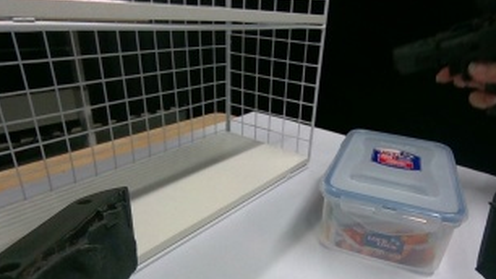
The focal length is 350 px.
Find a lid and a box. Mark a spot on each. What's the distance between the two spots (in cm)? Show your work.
Lid: at (394, 171), depth: about 34.5 cm
Box: at (393, 198), depth: about 29.7 cm
Offset in the image plane: about 3.1 cm
Depth offset = 34.5 - 29.7 = 4.8 cm
Total distance = sqrt(offset in the image plane^2 + depth offset^2) = sqrt(3.1^2 + 4.8^2) = 5.7 cm
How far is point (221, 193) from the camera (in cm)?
39.7
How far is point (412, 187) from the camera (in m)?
0.32
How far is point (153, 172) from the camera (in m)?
0.43
